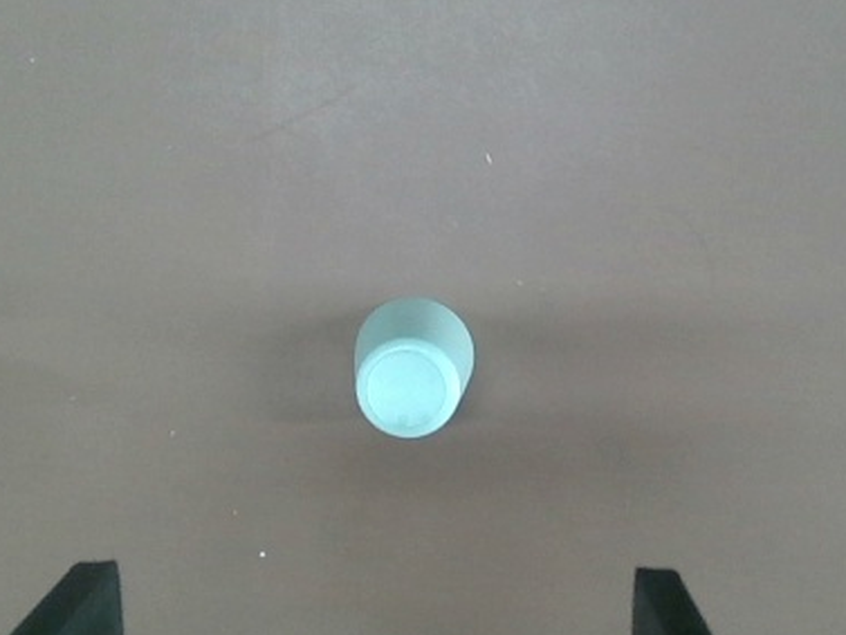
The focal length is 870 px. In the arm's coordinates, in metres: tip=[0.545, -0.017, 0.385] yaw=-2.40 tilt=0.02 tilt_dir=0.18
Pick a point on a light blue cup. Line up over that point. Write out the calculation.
Light blue cup: pixel (416, 346)
Going straight down, the gripper lands at: (431, 307)
Offset right in the image ≈ -0.007 m
Offset up in the image ≈ -0.012 m
Image right, in the arm's axes = (cos(yaw), sin(yaw)) = (cos(-2.40), sin(-2.40)) = (-0.737, -0.675)
Image up, in the arm's axes = (-sin(yaw), cos(yaw)) = (0.675, -0.737)
Move = offset right × image right + offset up × image up = -0.007 × (-0.737, -0.675) + (-0.012) × (0.675, -0.737) = (-0.003, 0.014) m
Target = tip + move = (0.545, -0.017) + (-0.003, 0.014) = (0.542, -0.003) m
Distance to move = √((-0.003)² + 0.014²) = 0.014 m
Lined up already (within 0.02 m)? 0.014 < 0.02, so yes
